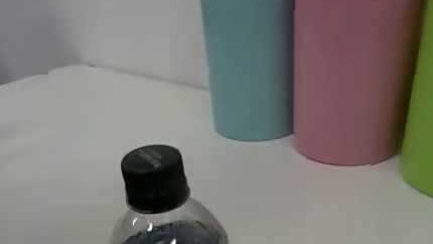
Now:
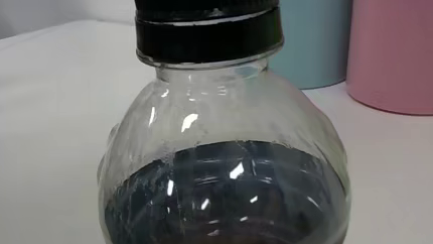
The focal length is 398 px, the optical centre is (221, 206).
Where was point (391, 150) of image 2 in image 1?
[317, 196]
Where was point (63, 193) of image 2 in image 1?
[69, 233]
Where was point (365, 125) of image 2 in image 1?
[302, 174]
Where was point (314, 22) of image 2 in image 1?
[264, 91]
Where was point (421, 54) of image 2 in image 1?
[341, 122]
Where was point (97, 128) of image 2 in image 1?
[92, 177]
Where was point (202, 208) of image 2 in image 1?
out of view
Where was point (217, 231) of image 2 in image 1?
out of view
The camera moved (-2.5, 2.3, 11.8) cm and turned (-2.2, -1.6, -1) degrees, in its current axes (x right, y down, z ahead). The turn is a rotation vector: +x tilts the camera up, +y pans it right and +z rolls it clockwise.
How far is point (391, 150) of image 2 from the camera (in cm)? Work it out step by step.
In image 1: (317, 196)
Lens distortion: small
With the camera's turn undone = (317, 196) rotated by (2.2, 1.6, 1) degrees = (329, 182)
Shift in x = 329 - 391 = -62 px
Pixels from centre = 329 - 221 = 108 px
Depth = (focal length · move right - pixels from centre · move ahead) / shift = (398 · (-2.5) - 108 · 11.8) / (-62) = (-995 - 1274.4) / (-62) = -2269.4 / (-62) = 36.6 cm
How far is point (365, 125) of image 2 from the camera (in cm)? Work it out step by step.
In image 1: (302, 174)
Lens distortion: small
With the camera's turn undone = (302, 174) rotated by (2.2, 1.6, 1) degrees = (315, 160)
Shift in x = 315 - 365 = -50 px
Pixels from centre = 315 - 221 = 94 px
Depth = (focal length · move right - pixels from centre · move ahead) / shift = (398 · (-2.5) - 94 · 11.8) / (-50) = (-995 - 1109.2) / (-50) = -2104.2 / (-50) = 42.1 cm
